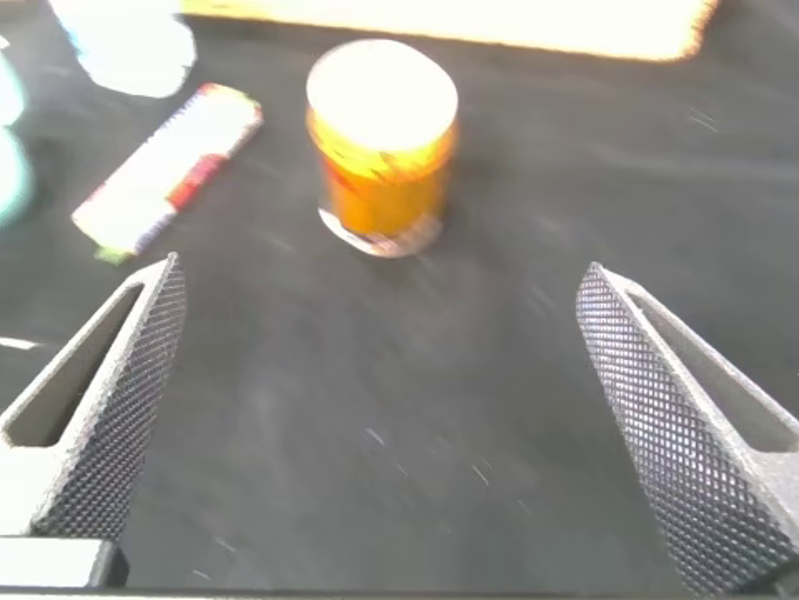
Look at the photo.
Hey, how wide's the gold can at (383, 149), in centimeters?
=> 6.5 cm
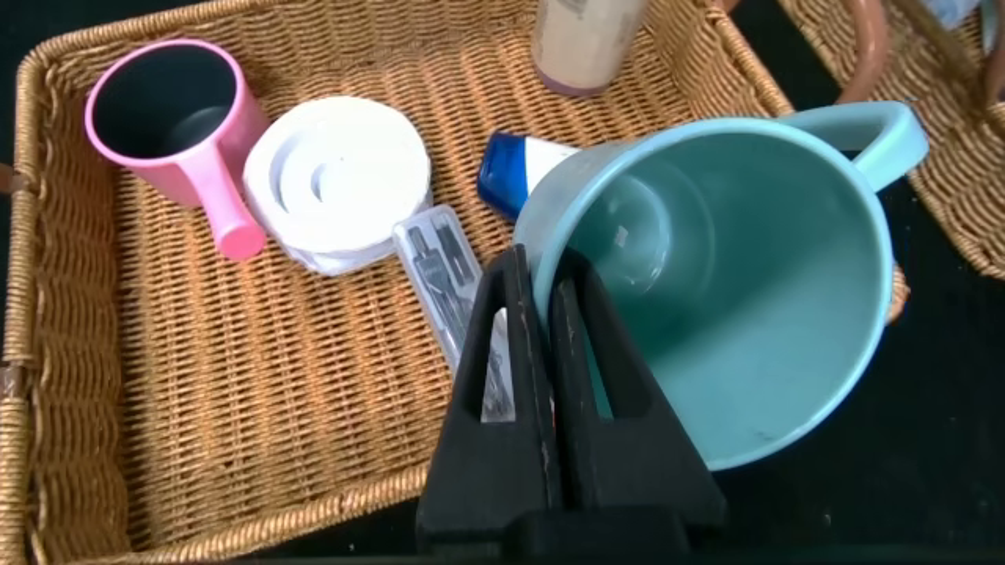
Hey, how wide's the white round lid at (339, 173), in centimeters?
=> 10.1 cm
